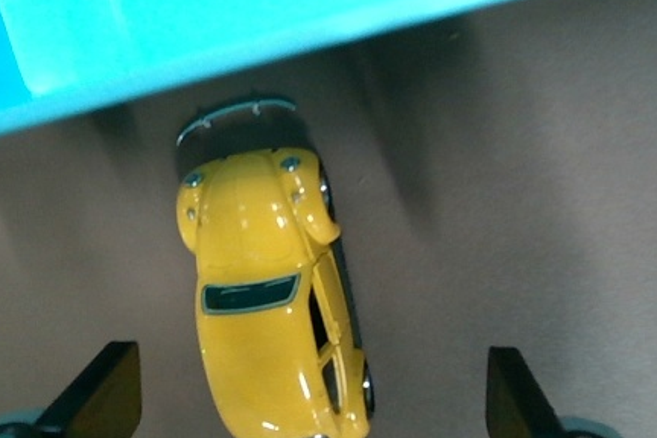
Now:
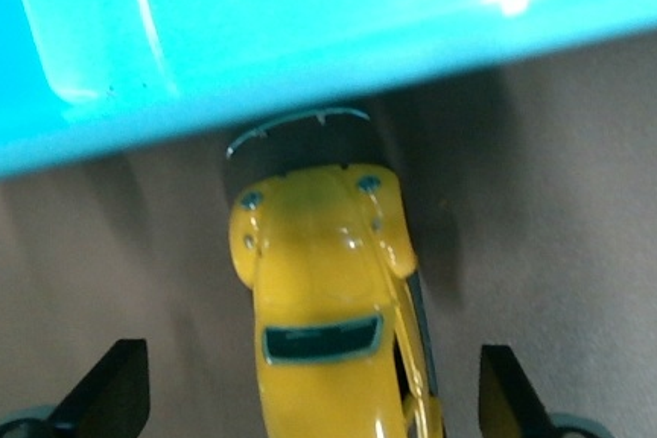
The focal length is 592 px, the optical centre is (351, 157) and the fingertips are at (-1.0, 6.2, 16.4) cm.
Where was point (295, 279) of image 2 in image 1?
[228, 244]
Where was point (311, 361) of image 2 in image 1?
[241, 312]
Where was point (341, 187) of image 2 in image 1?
[268, 167]
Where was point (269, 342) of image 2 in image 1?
[207, 297]
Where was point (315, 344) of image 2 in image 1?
[244, 298]
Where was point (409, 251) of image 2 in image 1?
[328, 220]
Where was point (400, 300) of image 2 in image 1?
[320, 262]
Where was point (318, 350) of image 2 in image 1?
[246, 303]
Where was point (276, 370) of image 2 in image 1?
[212, 320]
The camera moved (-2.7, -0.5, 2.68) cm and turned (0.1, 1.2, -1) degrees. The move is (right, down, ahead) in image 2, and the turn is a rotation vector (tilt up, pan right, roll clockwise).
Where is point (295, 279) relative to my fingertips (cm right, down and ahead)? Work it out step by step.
Same point in image 1: (228, 244)
Lens distortion: small
With the camera's turn undone = (228, 244) rotated by (-0.1, -1.2, 1) degrees = (213, 243)
Disparity in x = 213 − 295 = -82 px
Pixels from centre = 213 − 351 = -138 px
Depth = (focal length × move right − pixels from centre × move ahead) / disparity = (592 × (-2.7) − (-138) × 2.68) / (-82) = (-1598.4 − (-369.84)) / (-82) = -1228.56 / (-82) = 15.0 cm
Right of the camera = (x − centre x) × depth / focal length = (295 − 351) × 15.0 / 592 = -1.4 cm
Down from the camera = (y − centre y) × depth / focal length = (279 − 157) × 15.0 / 592 = 3.1 cm
From the fingertips = (right, down, depth) − fingertips = (-1.4, 3.1, 15.0) − (-1.0, 6.2, 16.4) = (-0.4, -3.1, -1.4) cm
If I closed now, would that point be between the fingertips? no
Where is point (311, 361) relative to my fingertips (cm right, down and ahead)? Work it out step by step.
Same point in image 1: (241, 312)
Lens distortion: small
With the camera's turn undone = (241, 312) rotated by (-0.1, -1.2, 1) degrees = (225, 312)
Disparity in x = 225 − 311 = -86 px
Pixels from centre = 225 − 351 = -126 px
Depth = (focal length × move right − pixels from centre × move ahead) / disparity = (592 × (-2.7) − (-126) × 2.68) / (-86) = (-1598.4 − (-337.68)) / (-86) = -1260.72 / (-86) = 14.7 cm
Right of the camera = (x − centre x) × depth / focal length = (311 − 351) × 14.7 / 592 = -1.0 cm
Down from the camera = (y − centre y) × depth / focal length = (361 − 157) × 14.7 / 592 = 5.1 cm
From the fingertips = (right, down, depth) − fingertips = (-1.0, 5.1, 14.7) − (-1.0, 6.2, 16.4) = (0.0, -1.1, -1.7) cm
If I closed now, would that point be between the fingertips? maybe
